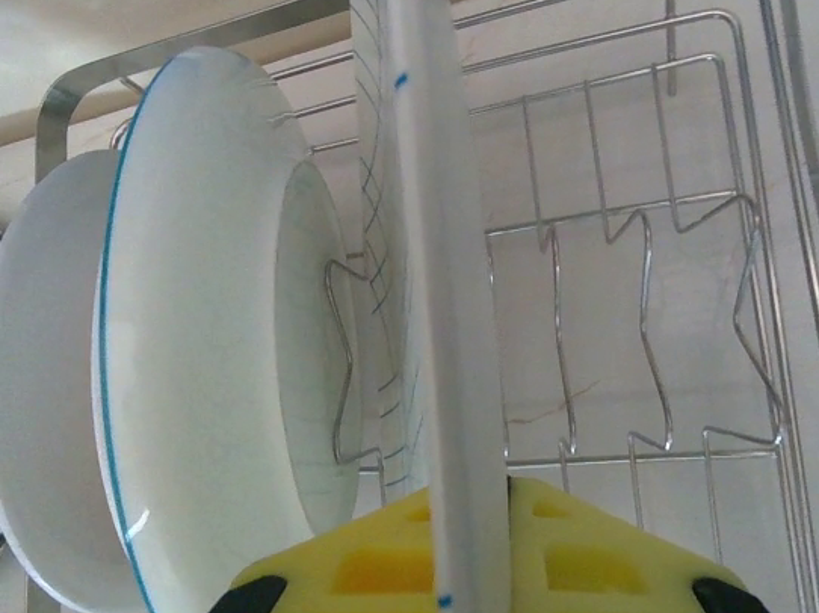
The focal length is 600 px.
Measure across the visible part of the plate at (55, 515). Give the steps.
Real span ≈ 13.6 cm
Edges: (49, 175), (74, 609)
Apparent span = √((74 − 49)² + (609 − 175)²) = 435 px
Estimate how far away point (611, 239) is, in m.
0.284
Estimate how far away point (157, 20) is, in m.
0.333
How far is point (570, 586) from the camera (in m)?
0.071
